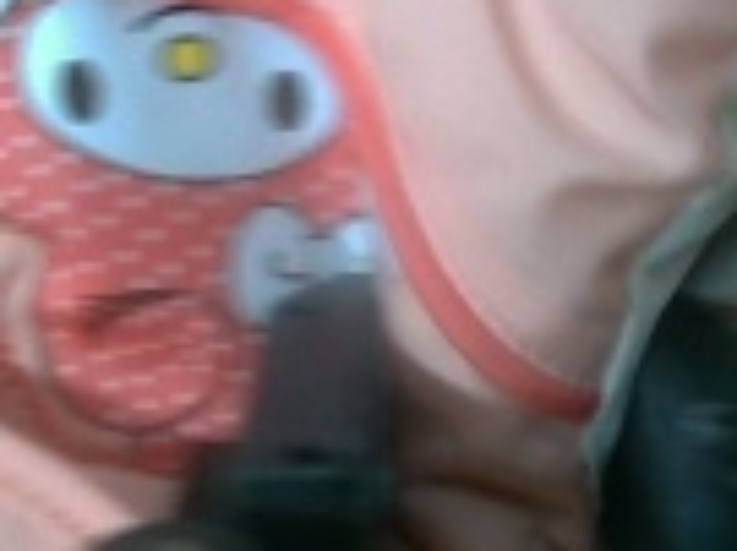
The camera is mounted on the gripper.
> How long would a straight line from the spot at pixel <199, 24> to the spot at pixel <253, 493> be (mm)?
39 millimetres
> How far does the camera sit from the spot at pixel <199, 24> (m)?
0.092 metres
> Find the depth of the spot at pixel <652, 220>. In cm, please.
8.1 centimetres
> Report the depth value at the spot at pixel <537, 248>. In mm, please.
83 millimetres
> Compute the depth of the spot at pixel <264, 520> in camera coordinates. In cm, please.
7.0 centimetres
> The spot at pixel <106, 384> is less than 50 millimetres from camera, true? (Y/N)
N
